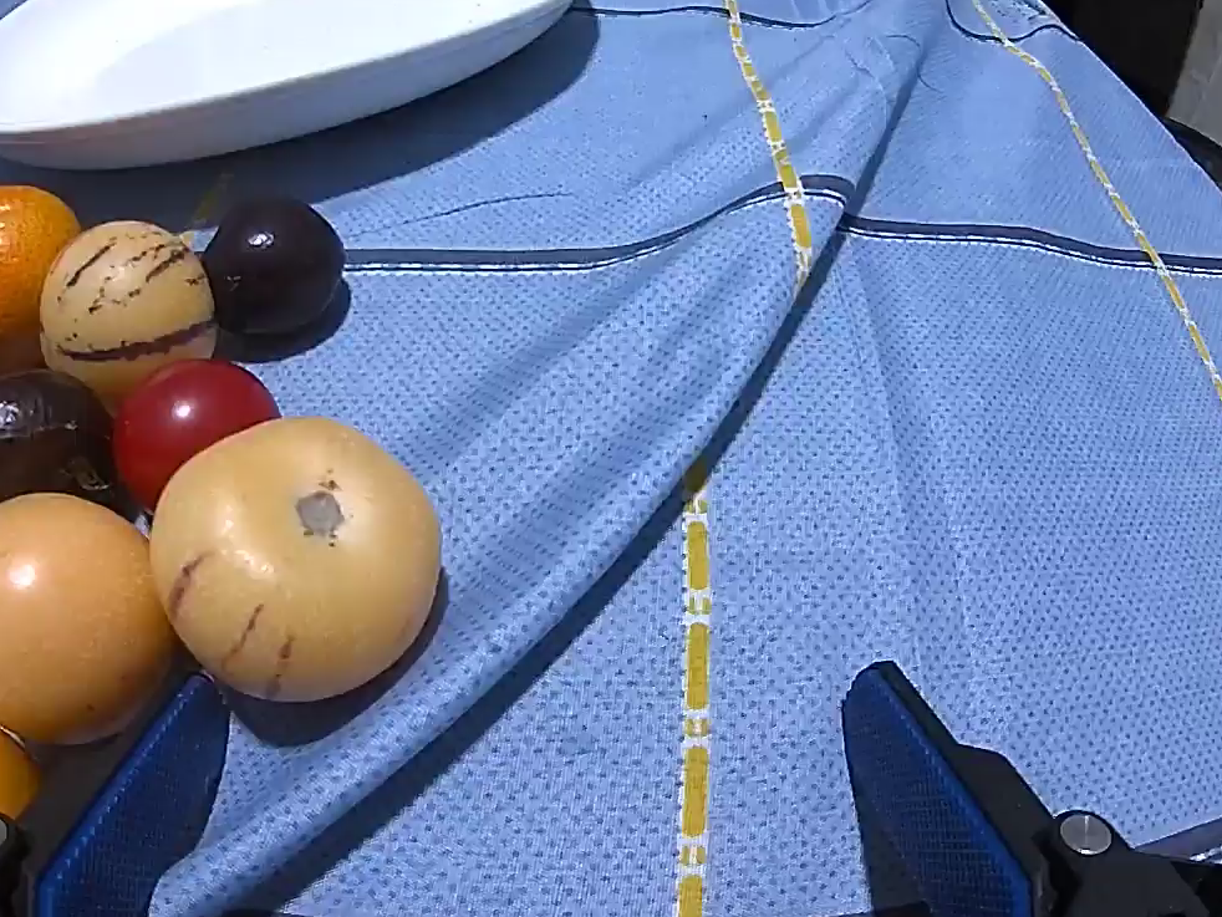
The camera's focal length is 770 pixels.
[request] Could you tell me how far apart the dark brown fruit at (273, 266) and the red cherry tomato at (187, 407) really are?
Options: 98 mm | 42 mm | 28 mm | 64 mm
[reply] 42 mm
